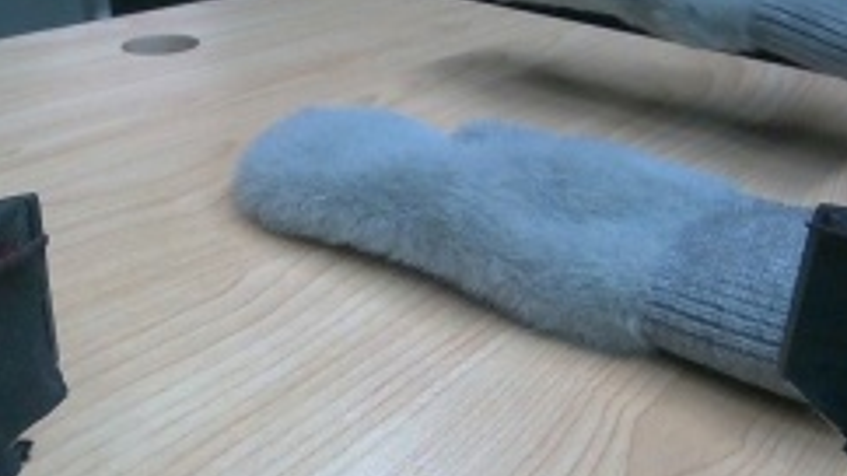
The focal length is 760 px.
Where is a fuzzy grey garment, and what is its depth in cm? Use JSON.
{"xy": [596, 239], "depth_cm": 21.3}
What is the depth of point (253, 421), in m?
0.18
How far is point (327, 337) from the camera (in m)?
0.22
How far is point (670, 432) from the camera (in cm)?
18.3
